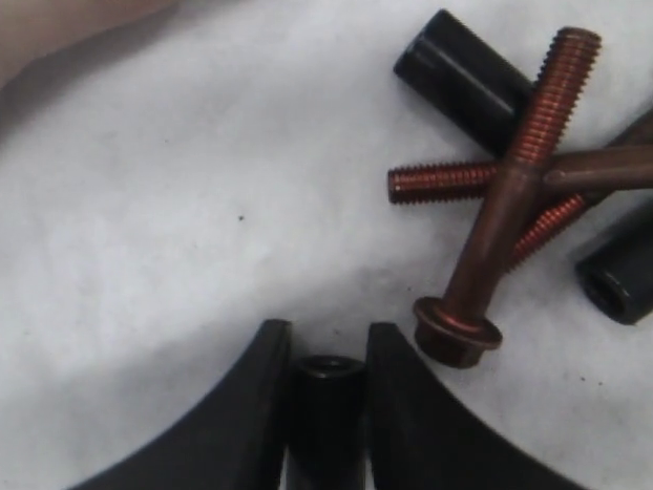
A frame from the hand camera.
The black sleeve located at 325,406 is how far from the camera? 107 millimeters
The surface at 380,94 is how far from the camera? 122 millimeters
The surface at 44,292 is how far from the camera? 118 millimeters
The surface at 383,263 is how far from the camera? 124 millimeters
